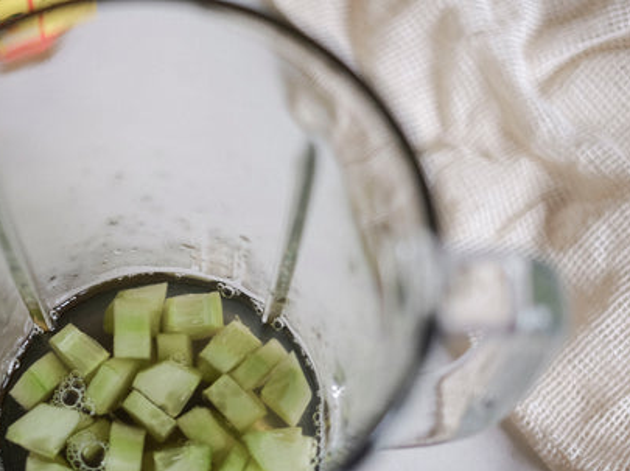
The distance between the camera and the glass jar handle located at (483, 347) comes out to 38.7 cm.
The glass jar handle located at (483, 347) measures 3.5 cm across.
